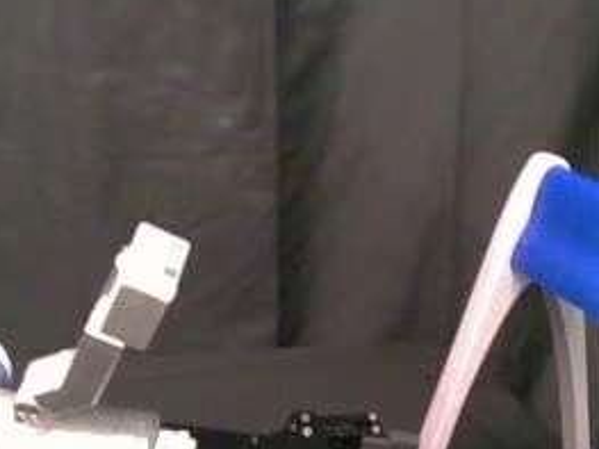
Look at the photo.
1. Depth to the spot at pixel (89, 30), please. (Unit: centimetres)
83.1 cm
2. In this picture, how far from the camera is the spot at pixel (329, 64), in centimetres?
87.7 cm
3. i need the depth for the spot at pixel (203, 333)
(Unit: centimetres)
93.8 cm
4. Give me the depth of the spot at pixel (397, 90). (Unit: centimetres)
89.6 cm
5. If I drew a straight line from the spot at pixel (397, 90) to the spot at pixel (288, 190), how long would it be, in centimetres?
14.5 cm
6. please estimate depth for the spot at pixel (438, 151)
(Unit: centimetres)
92.1 cm
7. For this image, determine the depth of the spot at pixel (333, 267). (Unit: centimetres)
94.4 cm
